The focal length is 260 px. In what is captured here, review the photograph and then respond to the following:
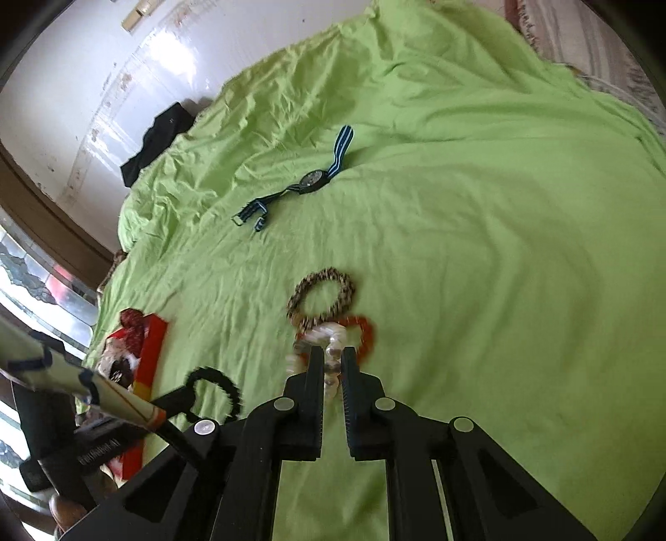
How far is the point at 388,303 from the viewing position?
174 millimetres

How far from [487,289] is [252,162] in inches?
15.98

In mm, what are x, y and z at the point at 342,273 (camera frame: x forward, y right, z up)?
(211, 11, 11)

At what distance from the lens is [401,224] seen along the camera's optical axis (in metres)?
0.204

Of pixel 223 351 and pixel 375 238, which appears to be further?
pixel 223 351

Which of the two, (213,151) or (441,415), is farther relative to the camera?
(213,151)

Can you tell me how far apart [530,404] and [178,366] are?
0.337 metres

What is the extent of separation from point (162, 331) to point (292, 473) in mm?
301

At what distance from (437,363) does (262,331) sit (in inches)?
6.08

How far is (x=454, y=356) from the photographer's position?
0.427 ft

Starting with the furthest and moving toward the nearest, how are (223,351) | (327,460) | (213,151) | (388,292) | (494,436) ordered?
(213,151)
(223,351)
(388,292)
(327,460)
(494,436)

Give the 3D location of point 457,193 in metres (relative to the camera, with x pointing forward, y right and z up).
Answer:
(0.187, 0.109, 0.079)

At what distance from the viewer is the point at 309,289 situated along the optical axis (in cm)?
22.4

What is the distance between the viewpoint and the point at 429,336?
0.145 meters

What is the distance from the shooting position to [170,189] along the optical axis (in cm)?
46.9

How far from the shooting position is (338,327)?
14.3 centimetres

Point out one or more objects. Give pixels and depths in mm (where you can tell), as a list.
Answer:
- watch (311, 179): 323 mm
- green sheet (478, 249): 153 mm
- leopard-print bracelet (323, 296)
- pearl bracelet (331, 338)
- black cloth (156, 140): 519 mm

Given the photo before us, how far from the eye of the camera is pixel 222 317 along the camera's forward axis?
0.263 meters
